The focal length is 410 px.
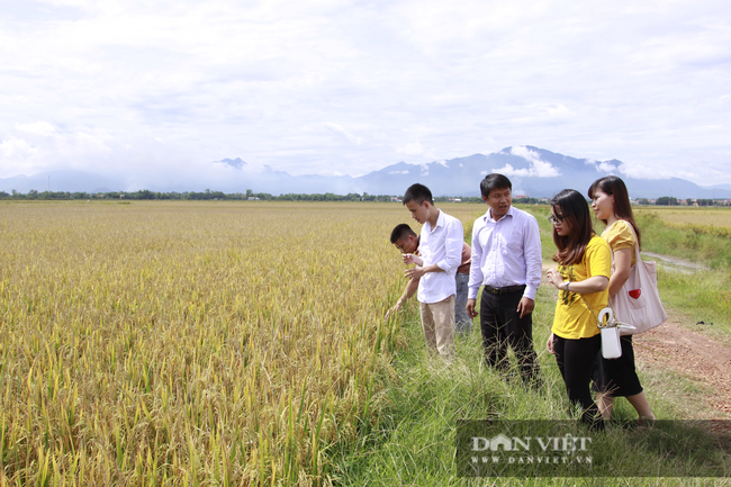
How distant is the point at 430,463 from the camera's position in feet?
7.79

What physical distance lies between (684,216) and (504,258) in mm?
45361

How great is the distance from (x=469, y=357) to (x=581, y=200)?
168 centimetres

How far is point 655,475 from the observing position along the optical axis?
2.32m

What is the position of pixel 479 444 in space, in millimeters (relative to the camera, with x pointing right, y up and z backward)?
(683, -1204, -2457)

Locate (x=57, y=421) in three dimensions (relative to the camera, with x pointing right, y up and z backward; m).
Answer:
(-1.66, -0.96, -2.22)

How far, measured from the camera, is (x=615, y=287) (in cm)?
284

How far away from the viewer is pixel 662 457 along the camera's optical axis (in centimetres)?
262

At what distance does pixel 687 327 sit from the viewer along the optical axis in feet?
20.5

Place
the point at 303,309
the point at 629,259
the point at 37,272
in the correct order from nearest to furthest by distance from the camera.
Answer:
the point at 629,259
the point at 303,309
the point at 37,272

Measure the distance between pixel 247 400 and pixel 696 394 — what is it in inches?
165

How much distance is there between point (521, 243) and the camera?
3434mm

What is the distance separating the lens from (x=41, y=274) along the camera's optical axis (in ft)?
21.8

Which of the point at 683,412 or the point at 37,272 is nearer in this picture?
the point at 683,412

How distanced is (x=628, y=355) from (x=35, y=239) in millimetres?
16491

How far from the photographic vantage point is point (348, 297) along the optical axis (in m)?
4.88

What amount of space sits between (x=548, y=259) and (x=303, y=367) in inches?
477

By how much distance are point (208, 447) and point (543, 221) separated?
37.0m

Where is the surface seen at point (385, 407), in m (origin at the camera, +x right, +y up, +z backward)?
(0.14, -1.19, -2.97)

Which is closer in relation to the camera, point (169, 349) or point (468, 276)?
point (169, 349)

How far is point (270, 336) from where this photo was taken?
3531mm

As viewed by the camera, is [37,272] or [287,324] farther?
[37,272]

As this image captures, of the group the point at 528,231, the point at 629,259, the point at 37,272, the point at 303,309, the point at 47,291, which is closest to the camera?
the point at 629,259
